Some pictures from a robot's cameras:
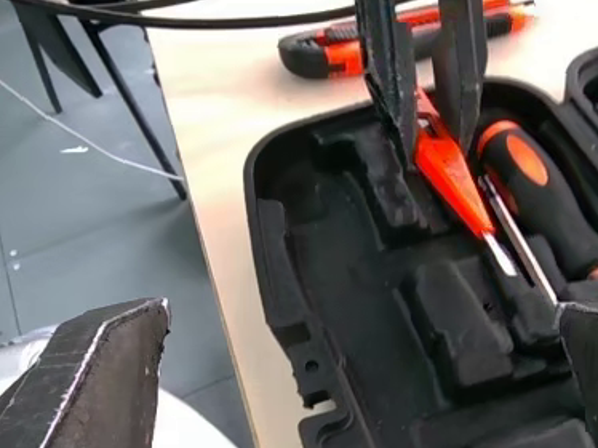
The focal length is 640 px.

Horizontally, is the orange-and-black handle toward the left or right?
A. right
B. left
A.
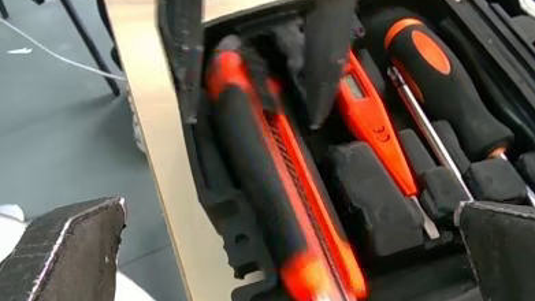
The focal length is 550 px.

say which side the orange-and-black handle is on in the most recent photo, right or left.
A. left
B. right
B.
